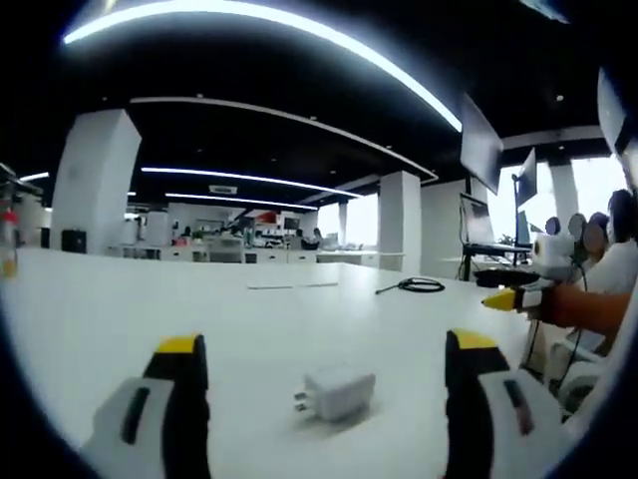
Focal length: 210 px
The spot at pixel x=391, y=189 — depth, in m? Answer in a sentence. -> The estimated depth of the spot at pixel x=391, y=189 from the camera is 4.70 meters.
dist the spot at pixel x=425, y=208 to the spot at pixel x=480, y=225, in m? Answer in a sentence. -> The straight-line distance between the spot at pixel x=425, y=208 and the spot at pixel x=480, y=225 is 4.82 meters.
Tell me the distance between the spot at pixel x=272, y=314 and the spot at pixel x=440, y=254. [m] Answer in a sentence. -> The spot at pixel x=272, y=314 and the spot at pixel x=440, y=254 are 5.25 meters apart.
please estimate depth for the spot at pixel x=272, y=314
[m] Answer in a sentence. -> Judging by eye, the spot at pixel x=272, y=314 is 0.36 meters from the camera.
